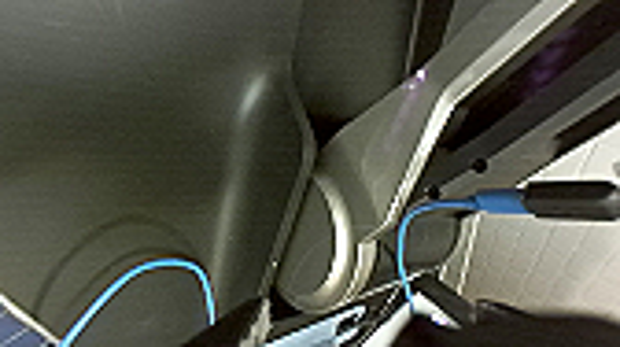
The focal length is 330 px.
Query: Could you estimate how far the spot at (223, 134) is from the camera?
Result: Its depth is about 9.2in.
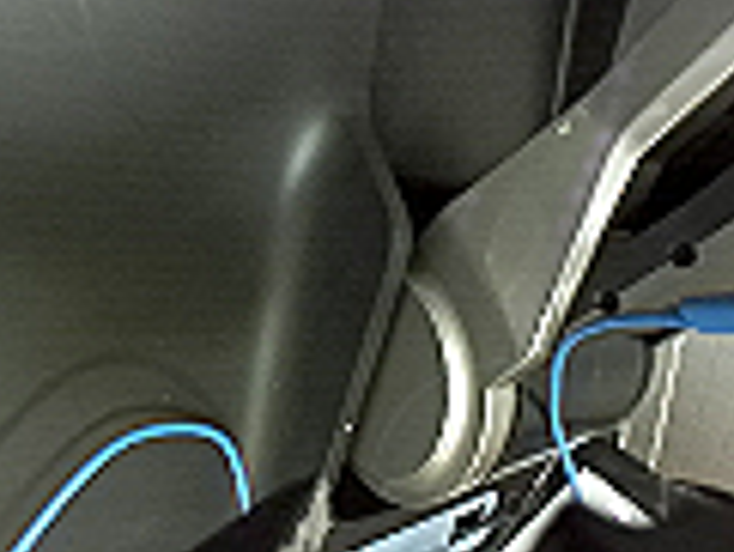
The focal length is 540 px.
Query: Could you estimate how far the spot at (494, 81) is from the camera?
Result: Its depth is about 12.8in.
